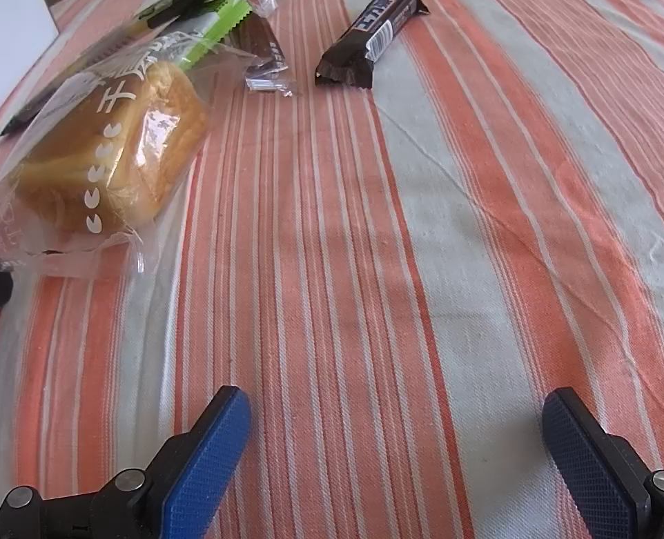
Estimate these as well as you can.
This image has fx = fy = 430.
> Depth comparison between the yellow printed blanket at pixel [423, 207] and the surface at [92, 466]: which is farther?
not visible
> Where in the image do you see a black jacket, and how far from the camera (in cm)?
no black jacket in view
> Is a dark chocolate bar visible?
yes
